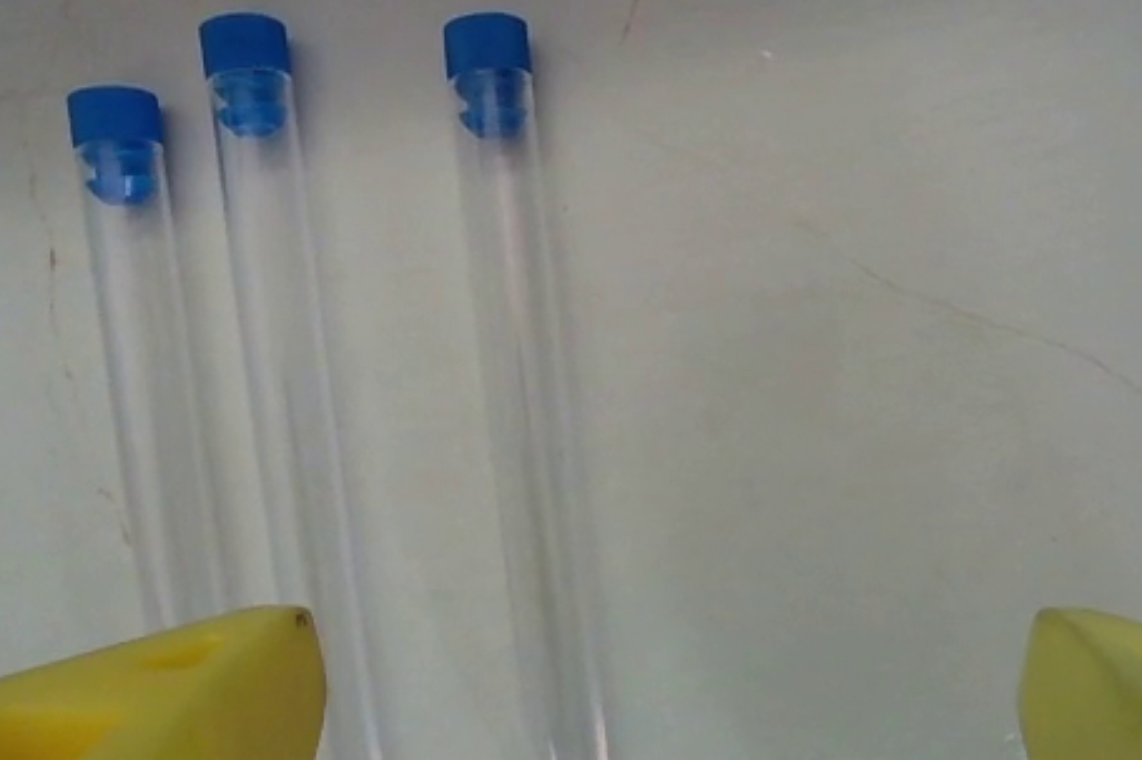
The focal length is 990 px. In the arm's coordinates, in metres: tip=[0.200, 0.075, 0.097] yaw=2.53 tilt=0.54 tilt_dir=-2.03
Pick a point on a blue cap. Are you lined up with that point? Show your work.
Blue cap: pixel (244, 38)
Going straight down, the gripper lands at: (714, 526)
Error right in the image ≈ -0.086 m
Error up in the image ≈ 0.088 m
Image right, in the arm's axes = (cos(yaw), sin(yaw)) = (cos(2.53), sin(2.53)) = (-0.819, 0.574)
Image up, in the arm's axes = (-sin(yaw), cos(yaw)) = (-0.574, -0.819)
Move = error right × image right + error up × image up = -0.086 × (-0.819, 0.574) + 0.088 × (-0.574, -0.819) = (0.020, -0.121) m
Target = tip + move = (0.200, 0.075) + (0.020, -0.121) = (0.220, -0.046) m
Distance to move = √(0.020² + (-0.121)²) = 0.123 m
Lined up (within 0.02 m)? 0.123 ≥ 0.02, so no
